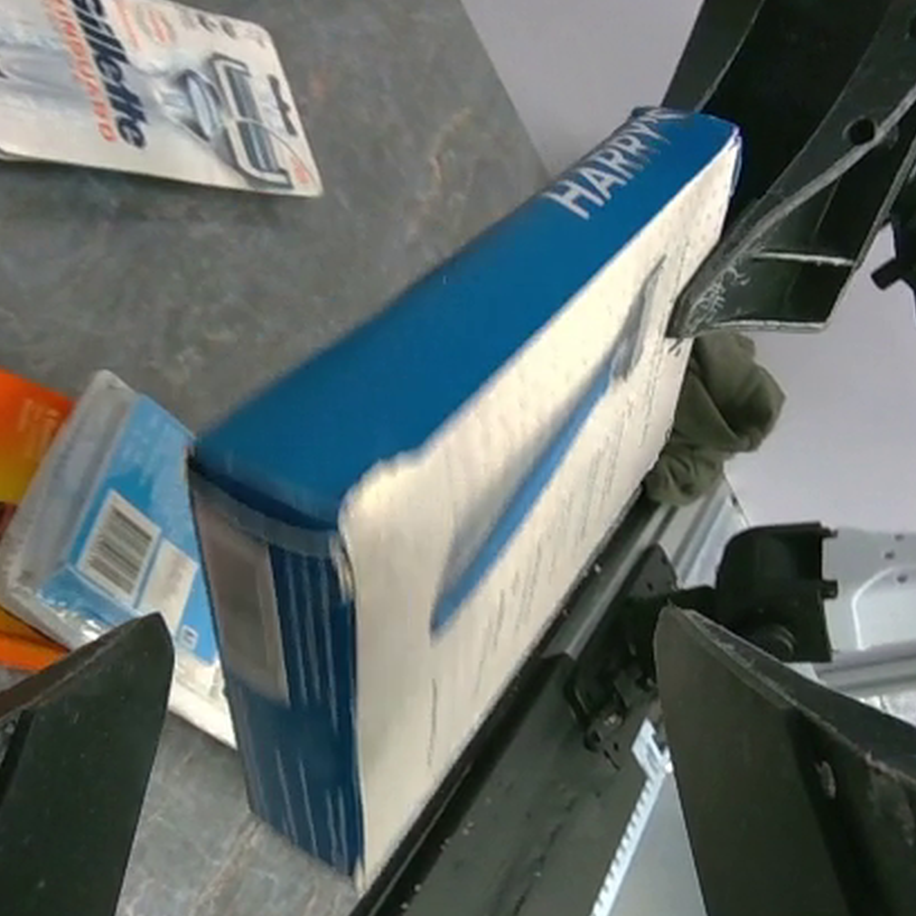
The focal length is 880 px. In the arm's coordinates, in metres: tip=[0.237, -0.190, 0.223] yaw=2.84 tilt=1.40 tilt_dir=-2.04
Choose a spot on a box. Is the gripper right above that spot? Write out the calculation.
Box: pixel (410, 500)
Where the gripper would land: (407, 631)
Error right in the picture: about -0.016 m
Error up in the picture: about 0.014 m
Picture right, in the arm's axes = (cos(yaw), sin(yaw)) = (cos(2.84), sin(2.84)) = (-0.955, 0.297)
Picture up, in the arm's axes = (-sin(yaw), cos(yaw)) = (-0.297, -0.955)
Move = error right * picture right + error up * picture up = -0.016 * (-0.955, 0.297) + 0.014 * (-0.297, -0.955) = (0.011, -0.018) m
Target = tip + move = (0.237, -0.190) + (0.011, -0.018) = (0.248, -0.208) m
Distance to move = sqrt(0.011^2 + (-0.018)^2) = 0.021 m
Lined up (within 0.02 m)? 0.021 >= 0.02, so no
